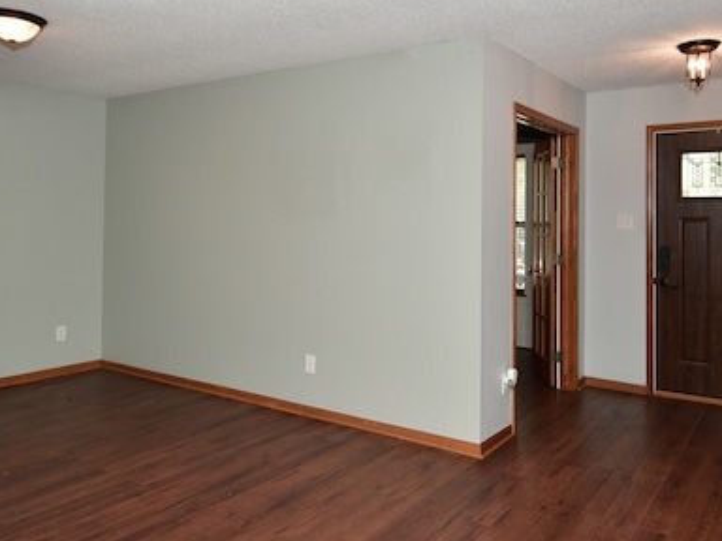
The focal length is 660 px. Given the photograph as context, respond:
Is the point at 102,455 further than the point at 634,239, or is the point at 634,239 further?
the point at 634,239

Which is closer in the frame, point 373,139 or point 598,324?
point 373,139

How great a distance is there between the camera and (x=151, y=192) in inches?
221

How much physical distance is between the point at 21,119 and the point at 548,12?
167 inches

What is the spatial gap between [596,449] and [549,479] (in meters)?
0.58

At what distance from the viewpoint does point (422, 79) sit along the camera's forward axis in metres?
3.95

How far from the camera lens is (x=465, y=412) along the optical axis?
3879 mm

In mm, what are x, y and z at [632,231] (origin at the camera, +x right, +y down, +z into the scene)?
(2118, -306, 5108)

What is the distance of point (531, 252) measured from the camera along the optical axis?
590 centimetres

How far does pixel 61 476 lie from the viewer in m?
3.58

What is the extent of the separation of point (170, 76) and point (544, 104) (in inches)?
109

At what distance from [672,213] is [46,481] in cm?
447

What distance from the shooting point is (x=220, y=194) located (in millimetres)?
5109

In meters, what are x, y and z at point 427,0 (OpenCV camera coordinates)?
(0.33, -1.31, 3.12)

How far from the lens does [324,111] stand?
4.45 metres

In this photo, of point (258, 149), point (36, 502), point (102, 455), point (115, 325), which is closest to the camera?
point (36, 502)

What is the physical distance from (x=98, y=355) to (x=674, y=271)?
4.90 m

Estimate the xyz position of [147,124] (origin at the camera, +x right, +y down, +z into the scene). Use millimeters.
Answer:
(-1815, -1248, 5613)

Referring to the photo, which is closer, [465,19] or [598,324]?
[465,19]

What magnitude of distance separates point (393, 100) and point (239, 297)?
1.92 m

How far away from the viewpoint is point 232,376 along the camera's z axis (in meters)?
5.10

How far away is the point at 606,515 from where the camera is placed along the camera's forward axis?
10.1 feet

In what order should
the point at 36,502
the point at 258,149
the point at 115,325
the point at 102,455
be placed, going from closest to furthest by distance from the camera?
the point at 36,502 → the point at 102,455 → the point at 258,149 → the point at 115,325
